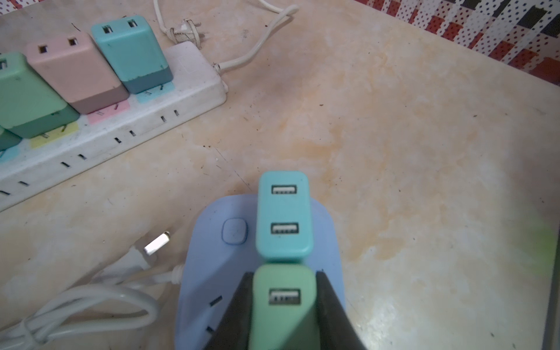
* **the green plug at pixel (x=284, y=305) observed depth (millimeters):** 72
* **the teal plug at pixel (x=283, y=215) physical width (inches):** 1
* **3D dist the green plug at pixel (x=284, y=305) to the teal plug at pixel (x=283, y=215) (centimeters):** 3
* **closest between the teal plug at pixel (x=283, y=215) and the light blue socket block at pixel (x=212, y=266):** teal plug
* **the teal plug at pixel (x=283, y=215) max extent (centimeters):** 4
